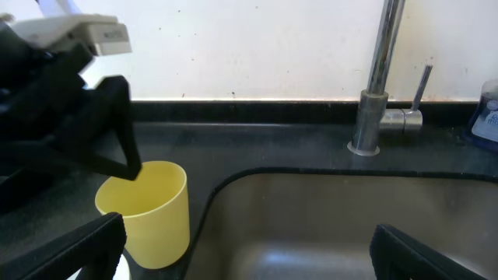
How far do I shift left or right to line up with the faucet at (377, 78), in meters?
right 0.172 m

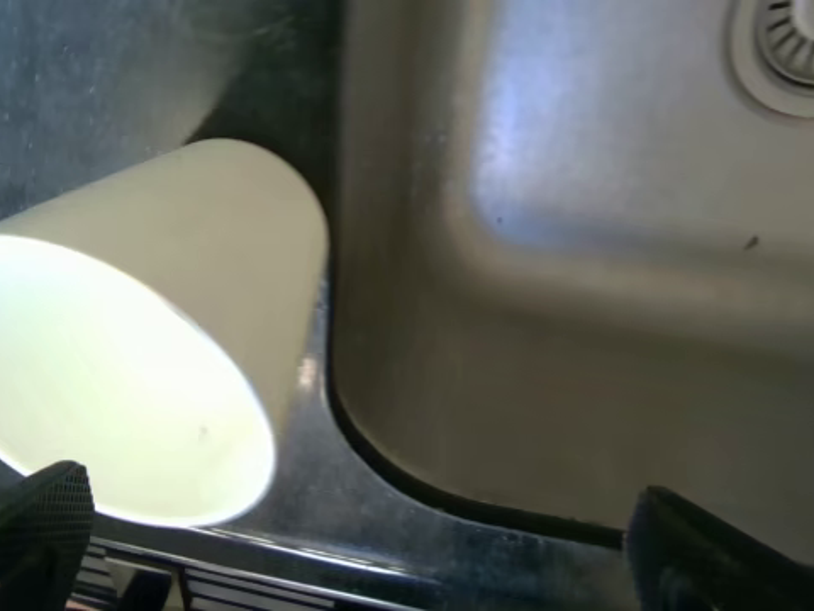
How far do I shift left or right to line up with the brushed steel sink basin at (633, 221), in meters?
right 0.090 m

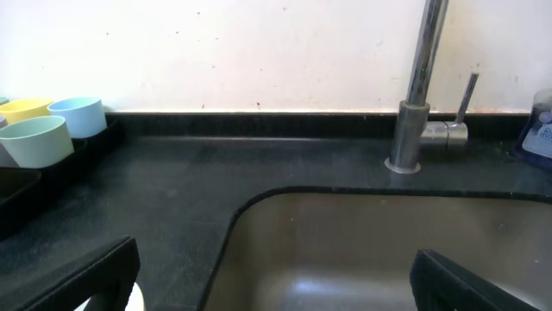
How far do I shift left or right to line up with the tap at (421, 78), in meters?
right 0.173 m

